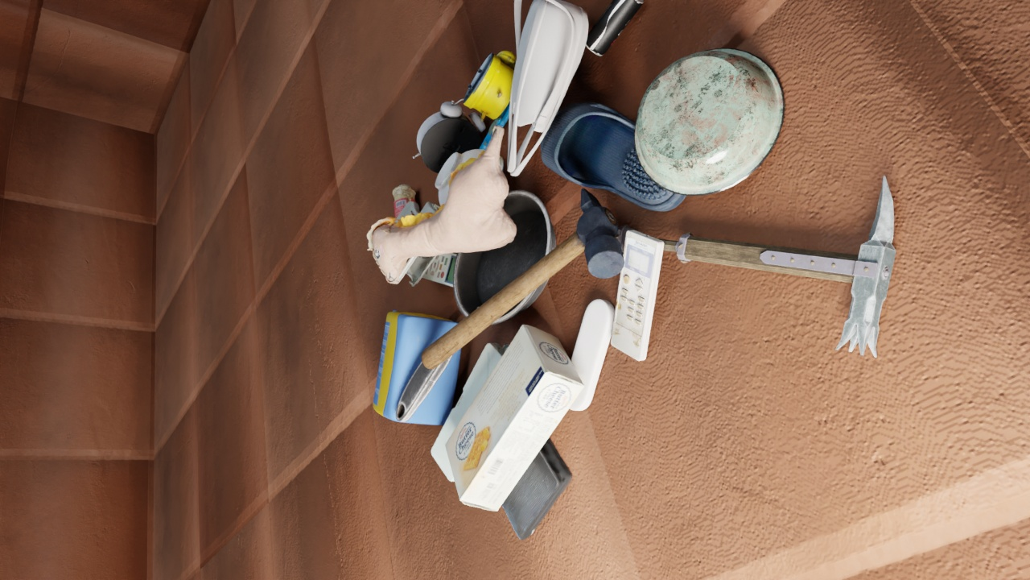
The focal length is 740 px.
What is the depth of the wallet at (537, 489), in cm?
91.8
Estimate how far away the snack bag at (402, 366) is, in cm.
113.7
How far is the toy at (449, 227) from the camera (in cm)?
101.4
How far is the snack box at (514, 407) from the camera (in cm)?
90.5
